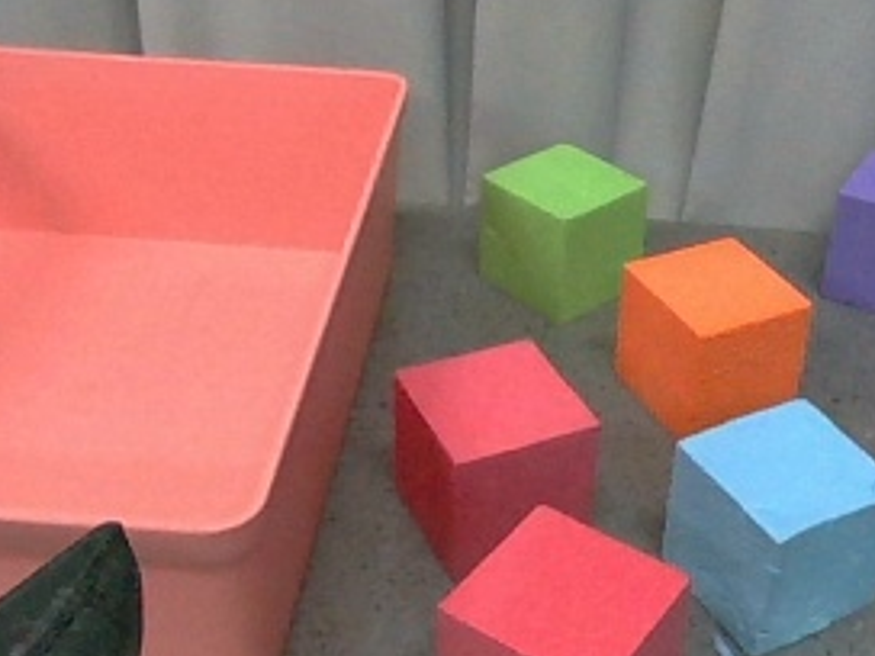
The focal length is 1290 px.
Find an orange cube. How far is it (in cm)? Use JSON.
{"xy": [712, 352], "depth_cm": 53.9}
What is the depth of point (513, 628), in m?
0.391
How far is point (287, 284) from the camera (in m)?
0.655
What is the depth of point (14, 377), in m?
0.577
